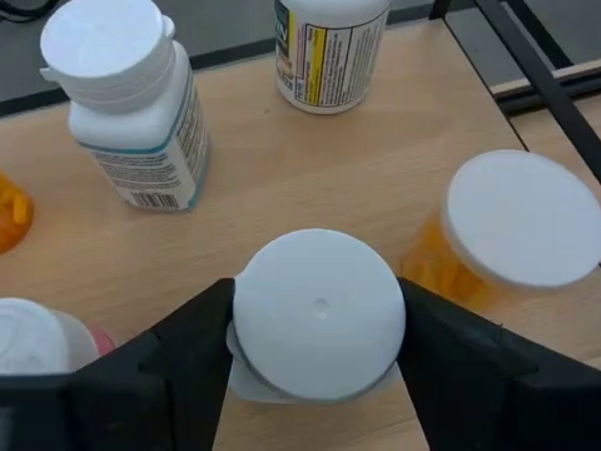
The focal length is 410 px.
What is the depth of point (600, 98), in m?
0.400
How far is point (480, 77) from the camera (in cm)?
22.2
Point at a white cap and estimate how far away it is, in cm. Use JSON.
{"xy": [522, 218], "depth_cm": 11.6}
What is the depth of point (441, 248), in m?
0.131
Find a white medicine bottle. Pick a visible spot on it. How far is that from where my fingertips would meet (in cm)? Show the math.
Where the fingertips would meet: pixel (317, 300), depth ≈ 11.0 cm
White medicine bottle: pixel (117, 58), depth ≈ 12.1 cm
Forward = object depth - fingertip depth = 12.1 - 11.0 = 1.1 cm
Right of the fingertips ≈ -5.9 cm
Down from the fingertips ≈ -7.0 cm
Straight-line distance = √(forward² + right² + down²) = √(1.1² + (-5.9)² + (-7.0)²) = 9.2 cm
